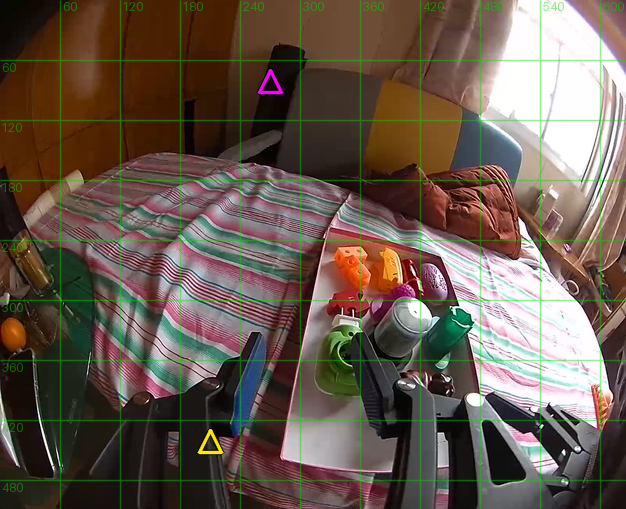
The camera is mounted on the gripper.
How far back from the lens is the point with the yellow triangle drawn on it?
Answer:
Roughly 2.0in.
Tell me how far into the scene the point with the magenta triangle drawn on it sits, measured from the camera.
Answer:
Roughly 35.1in.
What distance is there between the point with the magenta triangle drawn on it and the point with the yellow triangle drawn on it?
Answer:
Roughly 51.6in.
